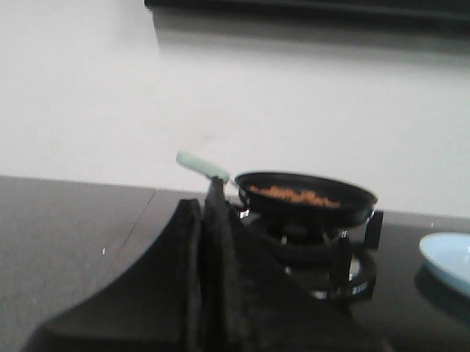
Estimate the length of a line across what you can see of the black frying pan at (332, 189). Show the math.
Actual span ~ 14.4 cm
Edges: (239, 189), (372, 211)
Span in pixels = sqrt((372 - 239)**2 + (211 - 189)**2) = 135 px
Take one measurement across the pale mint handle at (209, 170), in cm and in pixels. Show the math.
Actual span ~ 6.3 cm
Edges: (176, 155), (229, 179)
Span in pixels = sqrt((229 - 176)**2 + (179 - 155)**2) = 58 px
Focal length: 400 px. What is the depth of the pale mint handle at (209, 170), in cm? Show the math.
Depth = focal length * actual span / span in pixels = 400 * 6.3 / 58 = 43.4 cm
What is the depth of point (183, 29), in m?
0.718
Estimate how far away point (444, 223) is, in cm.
69.7
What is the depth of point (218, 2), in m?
0.653
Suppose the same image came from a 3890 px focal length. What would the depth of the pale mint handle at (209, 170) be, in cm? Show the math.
Depth = focal length * actual span / span in pixels = 3890 * 6.3 / 58 = 422.5 cm
